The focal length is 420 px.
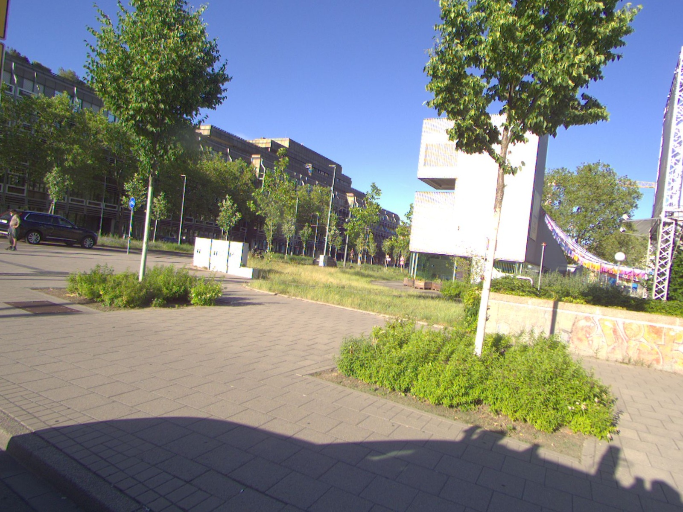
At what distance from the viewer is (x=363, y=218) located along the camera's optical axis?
3633 centimetres

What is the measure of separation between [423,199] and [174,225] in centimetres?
5793

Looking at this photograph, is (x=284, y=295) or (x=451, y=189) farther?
(x=451, y=189)

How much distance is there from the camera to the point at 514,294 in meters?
8.65

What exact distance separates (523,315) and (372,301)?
424 centimetres

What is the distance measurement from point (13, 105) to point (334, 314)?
186ft

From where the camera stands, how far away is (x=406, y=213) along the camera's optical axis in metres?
48.0

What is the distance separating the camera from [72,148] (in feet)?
170

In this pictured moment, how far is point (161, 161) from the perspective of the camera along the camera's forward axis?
9.25m

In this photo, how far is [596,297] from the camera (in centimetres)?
1231

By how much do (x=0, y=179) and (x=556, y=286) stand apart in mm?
68091

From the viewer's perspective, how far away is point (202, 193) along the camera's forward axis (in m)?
69.9

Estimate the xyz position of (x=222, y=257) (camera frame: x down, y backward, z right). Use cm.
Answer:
(6, -1977, -543)

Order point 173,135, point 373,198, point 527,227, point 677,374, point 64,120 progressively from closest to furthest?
point 677,374
point 173,135
point 527,227
point 373,198
point 64,120

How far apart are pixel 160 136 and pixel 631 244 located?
74.8 m

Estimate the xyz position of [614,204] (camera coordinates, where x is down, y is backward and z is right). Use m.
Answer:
(-7.43, -60.27, 40.79)

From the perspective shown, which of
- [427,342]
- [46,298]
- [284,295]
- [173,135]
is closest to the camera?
[427,342]

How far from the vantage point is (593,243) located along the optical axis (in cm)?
6291

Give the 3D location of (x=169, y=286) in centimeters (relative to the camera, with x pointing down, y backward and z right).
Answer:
(60, -871, -343)

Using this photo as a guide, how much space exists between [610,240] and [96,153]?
77.4m

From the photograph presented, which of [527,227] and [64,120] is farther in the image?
[64,120]

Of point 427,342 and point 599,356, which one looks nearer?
point 427,342

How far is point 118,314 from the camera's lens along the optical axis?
7236mm
